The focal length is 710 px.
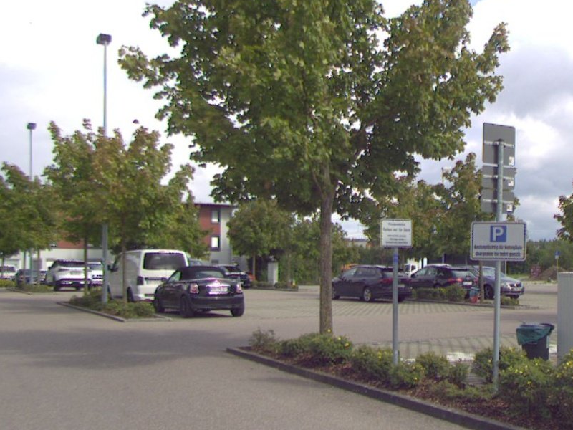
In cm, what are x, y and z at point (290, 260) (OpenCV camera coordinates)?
(54, 466, 7529)

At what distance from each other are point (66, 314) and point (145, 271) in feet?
13.2

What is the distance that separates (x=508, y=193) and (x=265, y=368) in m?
18.6

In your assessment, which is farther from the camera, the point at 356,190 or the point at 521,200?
the point at 521,200

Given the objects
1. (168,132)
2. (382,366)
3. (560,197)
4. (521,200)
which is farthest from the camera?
(560,197)

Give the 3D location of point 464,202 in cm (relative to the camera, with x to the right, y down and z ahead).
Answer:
(666, -47, 2603)

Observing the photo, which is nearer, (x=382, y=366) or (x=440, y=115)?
(x=382, y=366)

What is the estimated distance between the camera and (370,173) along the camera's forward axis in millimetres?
11259

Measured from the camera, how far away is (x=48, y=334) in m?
14.5

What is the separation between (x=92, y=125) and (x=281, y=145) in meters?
13.7

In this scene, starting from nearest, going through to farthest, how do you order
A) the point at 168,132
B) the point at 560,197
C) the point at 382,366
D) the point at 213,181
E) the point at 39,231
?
the point at 382,366
the point at 168,132
the point at 213,181
the point at 39,231
the point at 560,197

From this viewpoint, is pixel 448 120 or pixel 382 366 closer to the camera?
pixel 382 366

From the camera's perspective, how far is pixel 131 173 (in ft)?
67.8

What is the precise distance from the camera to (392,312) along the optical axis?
20813 millimetres

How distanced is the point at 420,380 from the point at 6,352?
23.6 feet

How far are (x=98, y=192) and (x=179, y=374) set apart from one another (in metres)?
11.4

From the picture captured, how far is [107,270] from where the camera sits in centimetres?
2256

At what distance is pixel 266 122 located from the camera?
848cm

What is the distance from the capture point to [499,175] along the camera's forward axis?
26042 mm

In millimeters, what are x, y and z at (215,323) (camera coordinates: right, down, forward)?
(-1632, 2481, 17042)

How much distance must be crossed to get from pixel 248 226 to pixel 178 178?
2376 cm

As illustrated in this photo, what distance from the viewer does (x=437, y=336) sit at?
45.7ft

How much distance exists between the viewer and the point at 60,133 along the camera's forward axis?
992 inches
